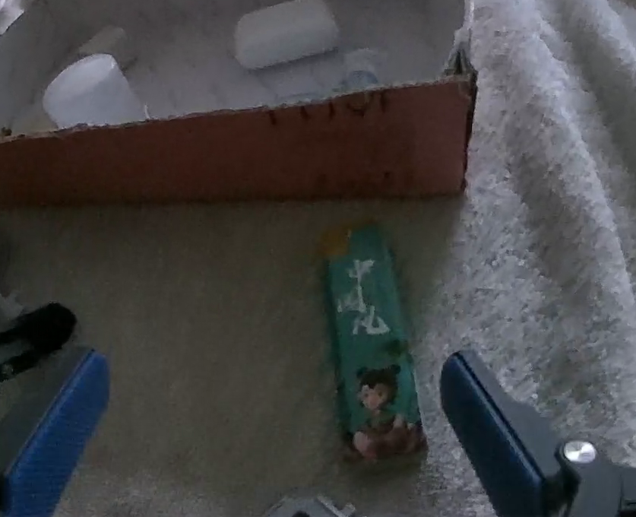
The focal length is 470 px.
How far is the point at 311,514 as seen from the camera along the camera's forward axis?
114mm

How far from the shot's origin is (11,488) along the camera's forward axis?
0.193 ft

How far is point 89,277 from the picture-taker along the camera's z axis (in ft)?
0.582

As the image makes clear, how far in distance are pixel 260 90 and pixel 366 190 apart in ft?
0.293

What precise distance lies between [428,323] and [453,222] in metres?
0.040

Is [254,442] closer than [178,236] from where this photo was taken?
Yes

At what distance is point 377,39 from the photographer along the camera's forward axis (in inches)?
8.94

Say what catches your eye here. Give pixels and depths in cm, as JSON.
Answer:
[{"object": "slim green packet", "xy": [371, 339], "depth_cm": 13.5}]

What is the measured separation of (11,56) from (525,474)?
1.155 feet

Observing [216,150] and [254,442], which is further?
[216,150]

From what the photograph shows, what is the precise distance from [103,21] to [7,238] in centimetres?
18.6

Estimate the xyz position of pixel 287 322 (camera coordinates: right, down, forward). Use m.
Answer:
(-0.010, 0.021, 0.154)

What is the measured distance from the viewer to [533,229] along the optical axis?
153 millimetres

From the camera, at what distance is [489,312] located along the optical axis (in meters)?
0.142

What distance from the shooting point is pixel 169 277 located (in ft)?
0.560

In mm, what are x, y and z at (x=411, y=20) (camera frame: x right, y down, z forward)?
(55, -131, 232)

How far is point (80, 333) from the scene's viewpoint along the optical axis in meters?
0.163
